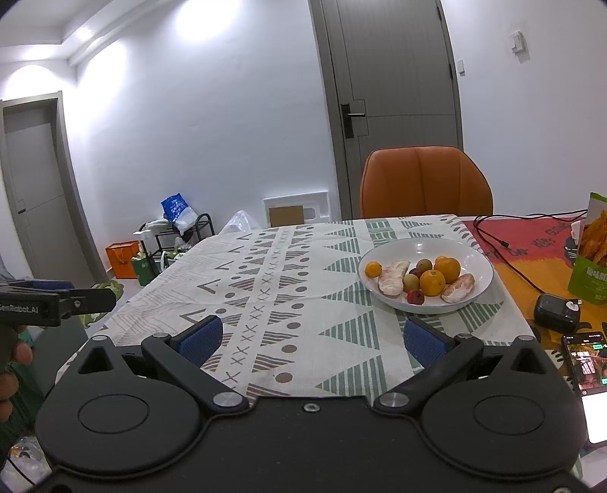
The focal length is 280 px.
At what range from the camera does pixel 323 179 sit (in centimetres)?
188.2

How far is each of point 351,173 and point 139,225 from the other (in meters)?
1.886

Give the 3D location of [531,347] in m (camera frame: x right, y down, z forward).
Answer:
(0.072, 0.032, 0.068)

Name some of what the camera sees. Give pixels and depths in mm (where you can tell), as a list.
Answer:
- chair [425,182]: 910 mm
- table [266,273]: 510 mm
- phone [586,376]
- door [395,95]: 1574 mm

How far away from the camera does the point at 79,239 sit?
2105 millimetres

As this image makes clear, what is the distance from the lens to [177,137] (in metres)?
1.874

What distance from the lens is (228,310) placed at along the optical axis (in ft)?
1.415

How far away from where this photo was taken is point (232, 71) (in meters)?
1.633

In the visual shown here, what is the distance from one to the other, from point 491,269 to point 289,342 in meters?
0.301

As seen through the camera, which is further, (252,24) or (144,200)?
(144,200)

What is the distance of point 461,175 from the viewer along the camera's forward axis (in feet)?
2.820

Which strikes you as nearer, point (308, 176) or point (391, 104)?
point (391, 104)

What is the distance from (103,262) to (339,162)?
2.512 metres

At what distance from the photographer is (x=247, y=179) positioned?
1.950 m

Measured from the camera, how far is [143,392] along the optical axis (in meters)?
0.052

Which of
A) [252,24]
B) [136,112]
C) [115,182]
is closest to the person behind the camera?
[252,24]

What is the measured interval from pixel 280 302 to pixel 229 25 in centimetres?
205.1

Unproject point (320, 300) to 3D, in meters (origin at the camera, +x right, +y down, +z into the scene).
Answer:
(0.013, 0.075, 0.422)
